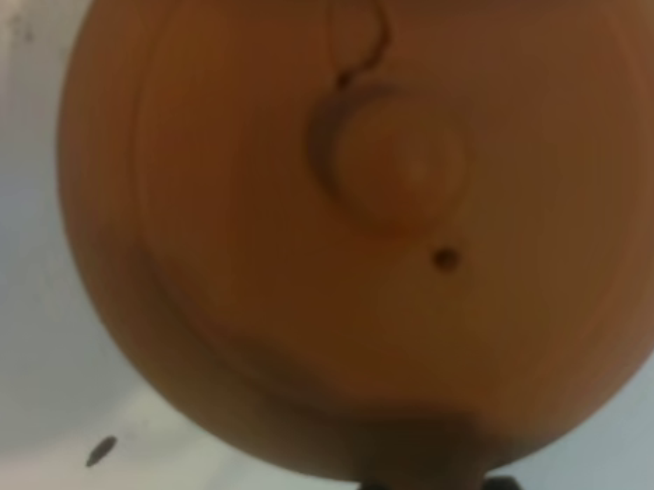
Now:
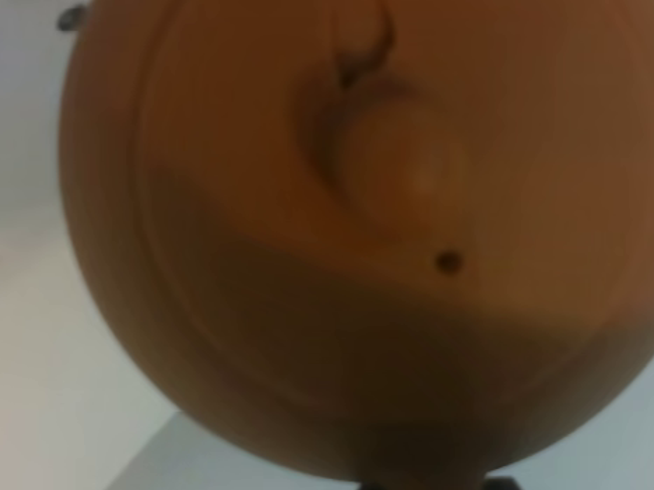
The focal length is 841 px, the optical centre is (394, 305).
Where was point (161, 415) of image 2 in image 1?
out of view
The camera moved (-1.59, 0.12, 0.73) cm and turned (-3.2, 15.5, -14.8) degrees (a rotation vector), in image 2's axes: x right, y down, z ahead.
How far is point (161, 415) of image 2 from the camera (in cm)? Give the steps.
Match in image 1: out of view, so can't triangulate
Estimated depth ≈ 37.8 cm
